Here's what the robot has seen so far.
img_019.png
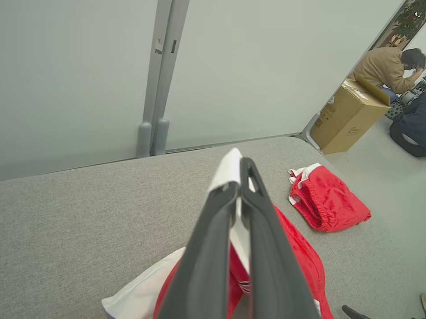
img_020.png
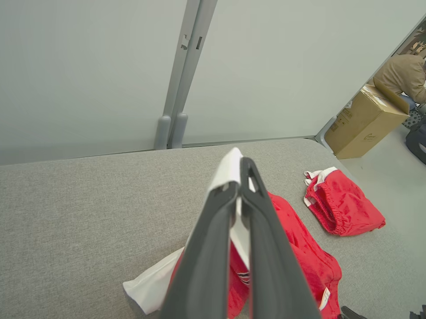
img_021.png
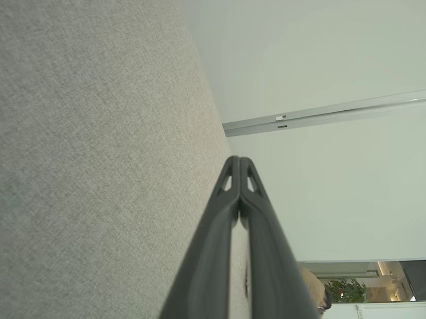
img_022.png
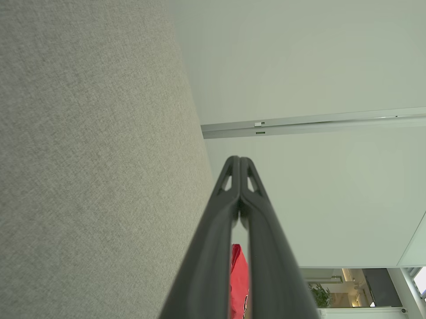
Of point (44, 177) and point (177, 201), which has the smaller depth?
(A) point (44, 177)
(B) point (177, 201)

A

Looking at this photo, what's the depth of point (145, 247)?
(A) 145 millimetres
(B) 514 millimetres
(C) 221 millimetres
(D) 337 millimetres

C

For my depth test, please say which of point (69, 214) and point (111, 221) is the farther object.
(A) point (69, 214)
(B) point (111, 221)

B

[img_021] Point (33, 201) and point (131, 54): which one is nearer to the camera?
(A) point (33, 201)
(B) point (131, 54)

A

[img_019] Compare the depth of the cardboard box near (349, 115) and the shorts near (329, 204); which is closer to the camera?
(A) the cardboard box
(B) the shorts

B

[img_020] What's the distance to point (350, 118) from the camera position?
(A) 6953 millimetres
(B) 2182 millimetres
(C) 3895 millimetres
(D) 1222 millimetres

D

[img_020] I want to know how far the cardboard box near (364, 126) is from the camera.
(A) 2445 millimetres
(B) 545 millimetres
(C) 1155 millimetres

C

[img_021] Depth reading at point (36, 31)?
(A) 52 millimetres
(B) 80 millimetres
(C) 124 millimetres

C

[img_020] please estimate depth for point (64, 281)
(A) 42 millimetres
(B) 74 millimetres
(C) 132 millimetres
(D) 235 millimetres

D

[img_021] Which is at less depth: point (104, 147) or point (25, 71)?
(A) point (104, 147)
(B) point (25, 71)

B

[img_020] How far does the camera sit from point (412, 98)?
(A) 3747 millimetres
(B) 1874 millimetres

B

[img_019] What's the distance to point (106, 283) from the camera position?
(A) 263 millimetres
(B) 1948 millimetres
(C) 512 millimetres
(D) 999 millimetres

A

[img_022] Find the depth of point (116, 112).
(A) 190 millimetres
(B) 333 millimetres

A

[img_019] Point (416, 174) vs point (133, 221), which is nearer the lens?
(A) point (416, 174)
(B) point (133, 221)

B

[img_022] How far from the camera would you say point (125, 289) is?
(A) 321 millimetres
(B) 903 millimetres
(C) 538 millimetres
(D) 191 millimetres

D

